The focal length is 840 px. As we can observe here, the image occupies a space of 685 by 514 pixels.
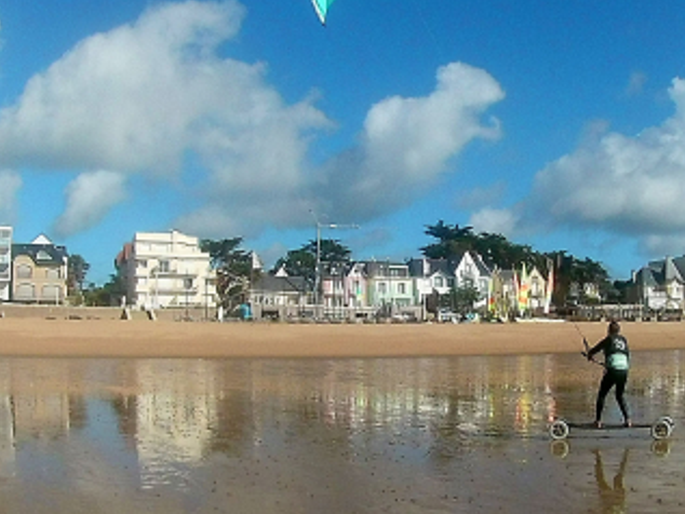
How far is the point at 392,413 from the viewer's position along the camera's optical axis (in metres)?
16.2

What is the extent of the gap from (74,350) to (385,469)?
90.0ft

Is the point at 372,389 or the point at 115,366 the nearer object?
the point at 372,389

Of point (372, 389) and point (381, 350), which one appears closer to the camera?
point (372, 389)

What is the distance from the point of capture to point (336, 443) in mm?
12301

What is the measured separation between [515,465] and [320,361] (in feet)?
75.6

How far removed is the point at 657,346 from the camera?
1932 inches

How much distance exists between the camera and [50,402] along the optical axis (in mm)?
17345

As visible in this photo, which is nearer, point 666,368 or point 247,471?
point 247,471

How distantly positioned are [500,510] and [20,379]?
17.6 meters

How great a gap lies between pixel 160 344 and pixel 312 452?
92.9ft

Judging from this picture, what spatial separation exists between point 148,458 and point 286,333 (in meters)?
35.8

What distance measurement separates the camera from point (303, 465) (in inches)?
414

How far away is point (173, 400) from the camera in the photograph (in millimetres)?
18227

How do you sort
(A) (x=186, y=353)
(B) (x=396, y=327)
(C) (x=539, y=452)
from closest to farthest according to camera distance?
(C) (x=539, y=452) → (A) (x=186, y=353) → (B) (x=396, y=327)

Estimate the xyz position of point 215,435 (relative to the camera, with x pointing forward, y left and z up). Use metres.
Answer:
(13.10, 1.95, -2.76)

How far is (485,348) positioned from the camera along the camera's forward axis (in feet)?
142

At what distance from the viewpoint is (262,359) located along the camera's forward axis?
33712mm

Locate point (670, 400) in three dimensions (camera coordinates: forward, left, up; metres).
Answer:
(18.35, -7.40, -3.24)

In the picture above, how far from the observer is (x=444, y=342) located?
46599 millimetres

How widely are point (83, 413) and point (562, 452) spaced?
890 cm

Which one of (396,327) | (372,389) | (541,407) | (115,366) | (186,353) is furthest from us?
(396,327)

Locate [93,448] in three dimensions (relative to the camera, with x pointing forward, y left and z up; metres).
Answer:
(11.77, 3.39, -2.64)
